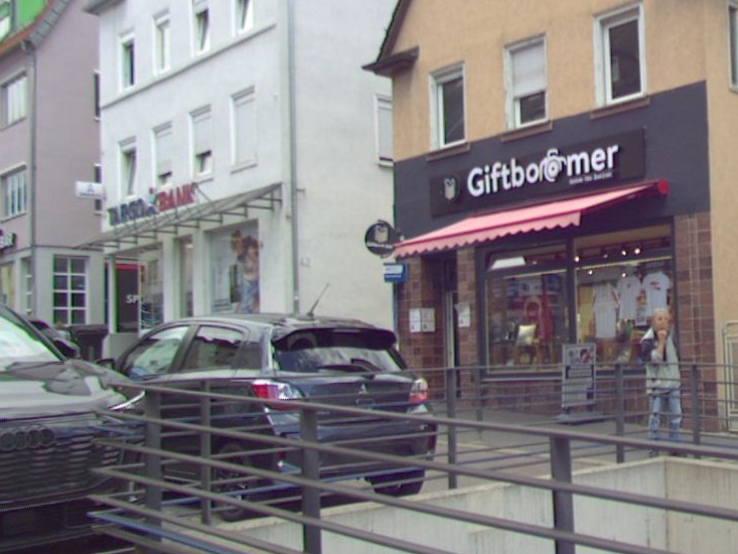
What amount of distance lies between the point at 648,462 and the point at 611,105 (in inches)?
249

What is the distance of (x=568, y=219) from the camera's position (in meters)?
13.2

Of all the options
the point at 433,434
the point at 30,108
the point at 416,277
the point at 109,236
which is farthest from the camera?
the point at 30,108

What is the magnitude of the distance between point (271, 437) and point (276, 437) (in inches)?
3.5

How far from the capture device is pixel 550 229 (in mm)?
13395

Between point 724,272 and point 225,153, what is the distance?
46.3 feet

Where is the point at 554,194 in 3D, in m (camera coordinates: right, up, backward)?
(2.97, 1.29, -15.96)

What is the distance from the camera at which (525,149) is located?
16.5 meters

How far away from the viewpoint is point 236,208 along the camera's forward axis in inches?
880

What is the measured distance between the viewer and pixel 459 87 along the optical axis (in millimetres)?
19960

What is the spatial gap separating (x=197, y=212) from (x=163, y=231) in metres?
1.55

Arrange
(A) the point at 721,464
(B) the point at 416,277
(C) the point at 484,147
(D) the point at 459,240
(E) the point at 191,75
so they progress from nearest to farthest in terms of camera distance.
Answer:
(A) the point at 721,464, (D) the point at 459,240, (C) the point at 484,147, (B) the point at 416,277, (E) the point at 191,75

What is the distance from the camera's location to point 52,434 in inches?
224

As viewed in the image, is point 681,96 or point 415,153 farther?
point 415,153

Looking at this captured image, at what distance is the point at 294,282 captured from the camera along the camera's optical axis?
22.4 metres

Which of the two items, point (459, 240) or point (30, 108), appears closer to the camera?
point (459, 240)

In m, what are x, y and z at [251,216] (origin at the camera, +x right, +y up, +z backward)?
(-2.50, 1.32, -23.58)

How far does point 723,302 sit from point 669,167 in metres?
2.11

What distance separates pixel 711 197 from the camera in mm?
13398

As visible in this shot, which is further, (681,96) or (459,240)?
(459,240)

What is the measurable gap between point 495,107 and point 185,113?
445 inches

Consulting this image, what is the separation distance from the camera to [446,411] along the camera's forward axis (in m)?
4.74

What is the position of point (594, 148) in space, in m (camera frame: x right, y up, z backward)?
(3.48, 1.95, -15.27)
